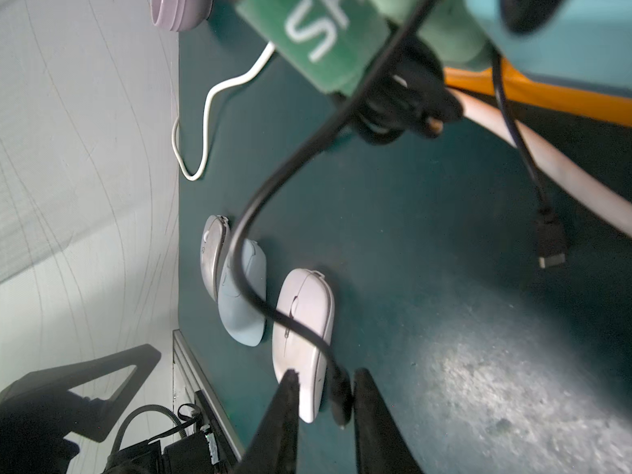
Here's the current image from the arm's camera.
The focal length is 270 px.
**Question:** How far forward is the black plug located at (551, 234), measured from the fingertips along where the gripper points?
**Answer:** Close to 3.1 centimeters.

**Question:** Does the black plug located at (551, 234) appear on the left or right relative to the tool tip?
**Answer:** From what I can see, right.

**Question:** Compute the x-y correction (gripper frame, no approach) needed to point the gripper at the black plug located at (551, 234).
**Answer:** You'd move 8.7 centimeters right and 4.0 centimeters up.

